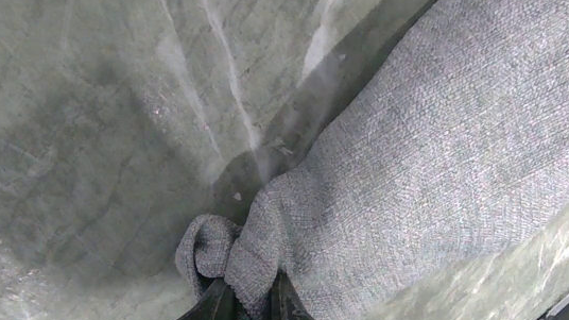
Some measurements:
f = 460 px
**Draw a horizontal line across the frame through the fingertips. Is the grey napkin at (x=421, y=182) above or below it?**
In the frame, the grey napkin at (x=421, y=182) is above the fingertips.

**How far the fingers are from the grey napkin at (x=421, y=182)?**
The gap is 2.3 inches.

